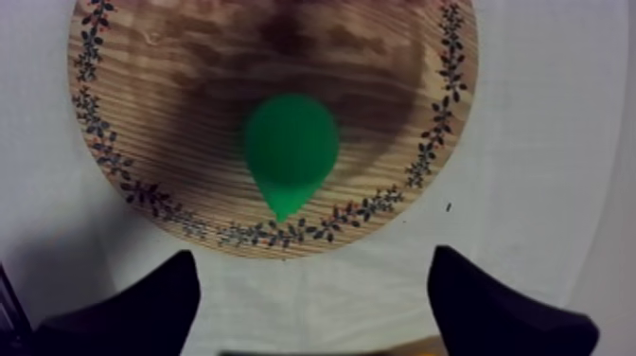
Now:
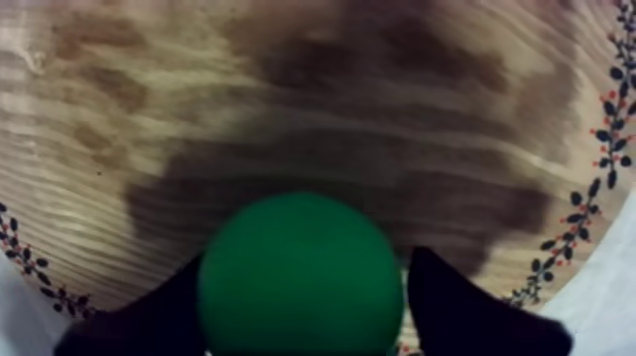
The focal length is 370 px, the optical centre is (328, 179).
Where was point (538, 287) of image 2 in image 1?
[427, 162]
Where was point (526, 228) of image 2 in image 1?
[409, 124]
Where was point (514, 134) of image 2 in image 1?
[393, 75]
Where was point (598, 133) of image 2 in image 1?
[440, 72]
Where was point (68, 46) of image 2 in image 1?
[176, 31]
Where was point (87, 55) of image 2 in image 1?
[187, 36]
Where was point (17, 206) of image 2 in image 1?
[120, 123]
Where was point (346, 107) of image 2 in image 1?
[313, 63]
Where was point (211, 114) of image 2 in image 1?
[251, 67]
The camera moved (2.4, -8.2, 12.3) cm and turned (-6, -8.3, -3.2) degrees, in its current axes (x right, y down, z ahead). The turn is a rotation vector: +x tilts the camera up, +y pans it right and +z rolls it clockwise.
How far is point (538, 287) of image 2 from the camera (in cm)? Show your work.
In image 1: (427, 162)
Lens distortion: too large to triangulate
Depth: about 13.7 cm
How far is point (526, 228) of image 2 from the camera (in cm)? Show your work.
In image 1: (409, 124)
Lens distortion: too large to triangulate
Depth: about 12.7 cm
